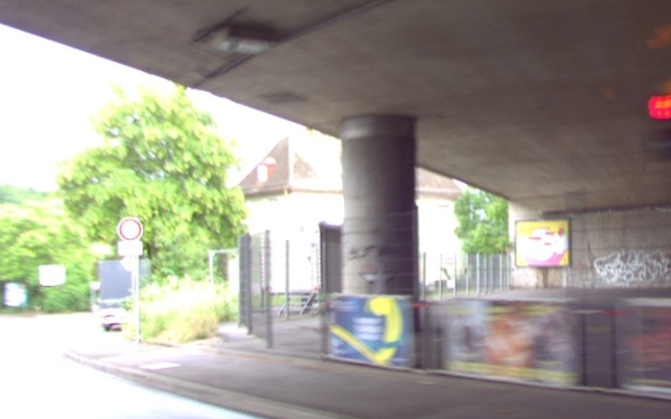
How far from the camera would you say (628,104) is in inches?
620

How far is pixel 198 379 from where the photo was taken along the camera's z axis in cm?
1212

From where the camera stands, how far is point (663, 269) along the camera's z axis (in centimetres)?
4444

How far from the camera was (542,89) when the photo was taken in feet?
47.2

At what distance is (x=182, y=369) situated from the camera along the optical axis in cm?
1398

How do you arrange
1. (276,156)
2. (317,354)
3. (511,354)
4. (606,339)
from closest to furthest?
(606,339) < (511,354) < (317,354) < (276,156)

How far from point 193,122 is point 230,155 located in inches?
119

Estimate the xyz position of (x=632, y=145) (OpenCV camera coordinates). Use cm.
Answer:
(793, -167, 2171)

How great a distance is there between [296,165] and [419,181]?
129ft

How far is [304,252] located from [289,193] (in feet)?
87.1

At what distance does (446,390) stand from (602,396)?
203cm

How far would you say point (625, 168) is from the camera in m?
27.1

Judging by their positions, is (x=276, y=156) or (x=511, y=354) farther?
(x=276, y=156)

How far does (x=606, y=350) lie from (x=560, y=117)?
9.91 meters

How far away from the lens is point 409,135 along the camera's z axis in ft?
56.2

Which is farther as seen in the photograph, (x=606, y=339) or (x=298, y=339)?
(x=298, y=339)

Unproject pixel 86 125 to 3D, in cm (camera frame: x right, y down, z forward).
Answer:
(-1371, -450, 4906)

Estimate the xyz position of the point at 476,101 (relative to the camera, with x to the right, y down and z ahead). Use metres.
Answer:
(2.62, -1.94, 15.36)

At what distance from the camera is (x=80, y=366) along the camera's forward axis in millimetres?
17249

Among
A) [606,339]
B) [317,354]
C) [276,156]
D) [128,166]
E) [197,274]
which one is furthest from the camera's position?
[276,156]

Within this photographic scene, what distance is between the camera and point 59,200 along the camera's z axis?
47.0 metres

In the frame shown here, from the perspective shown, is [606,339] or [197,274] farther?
[197,274]

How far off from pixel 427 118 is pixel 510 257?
143 ft
